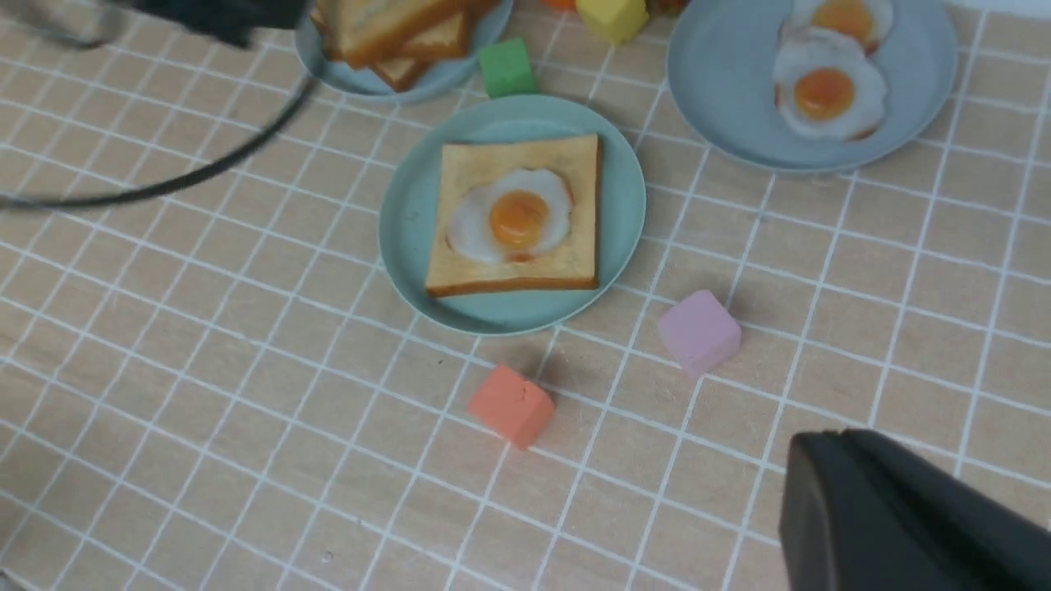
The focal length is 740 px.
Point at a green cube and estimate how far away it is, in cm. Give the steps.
Position in the image: (509, 79)
Endpoints: (499, 44), (513, 94)
Apparent size = √((513 − 499)² + (94 − 44)²) = 52 px
Actual size ≈ 3.9 cm
Distance from the camera = focal length × actual size ÷ apparent size = 740 × 3.9 ÷ 52 = 55.5 cm
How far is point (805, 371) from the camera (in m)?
0.446
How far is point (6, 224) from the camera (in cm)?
64.4
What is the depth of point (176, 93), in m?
0.661
